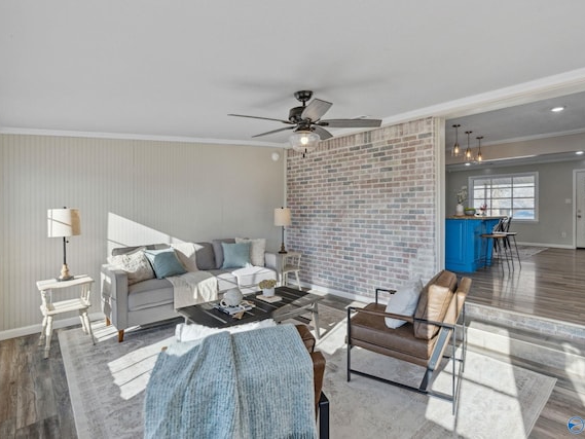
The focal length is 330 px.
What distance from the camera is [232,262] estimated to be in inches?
195

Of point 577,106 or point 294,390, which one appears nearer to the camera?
point 294,390

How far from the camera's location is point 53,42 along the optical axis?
2.22 meters

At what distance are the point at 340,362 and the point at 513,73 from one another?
3014 mm

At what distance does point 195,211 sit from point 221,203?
0.46 m

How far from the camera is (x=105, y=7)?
6.09 feet

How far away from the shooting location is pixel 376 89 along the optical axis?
10.6 feet

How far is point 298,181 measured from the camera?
6003mm

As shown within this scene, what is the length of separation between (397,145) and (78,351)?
438 centimetres

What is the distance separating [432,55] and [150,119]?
3.20m

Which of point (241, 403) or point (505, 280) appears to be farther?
point (505, 280)

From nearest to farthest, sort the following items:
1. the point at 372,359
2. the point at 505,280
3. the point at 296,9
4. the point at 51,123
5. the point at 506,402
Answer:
the point at 296,9 < the point at 506,402 < the point at 372,359 < the point at 51,123 < the point at 505,280

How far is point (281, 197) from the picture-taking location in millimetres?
6250

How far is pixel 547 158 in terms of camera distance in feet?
26.3

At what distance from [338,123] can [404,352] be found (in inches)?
79.9

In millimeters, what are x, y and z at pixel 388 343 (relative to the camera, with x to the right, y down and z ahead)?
(757, 981, 2603)

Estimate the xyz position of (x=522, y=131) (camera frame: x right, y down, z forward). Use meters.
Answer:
(4.13, -1.58, 5.85)

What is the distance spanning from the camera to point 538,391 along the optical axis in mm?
2554

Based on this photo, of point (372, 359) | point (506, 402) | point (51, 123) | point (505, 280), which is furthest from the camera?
point (505, 280)

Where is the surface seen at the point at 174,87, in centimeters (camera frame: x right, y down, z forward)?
(-108, -120, 307)

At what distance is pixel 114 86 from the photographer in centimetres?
300

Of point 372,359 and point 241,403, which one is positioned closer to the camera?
point 241,403

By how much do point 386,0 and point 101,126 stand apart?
3.81 m
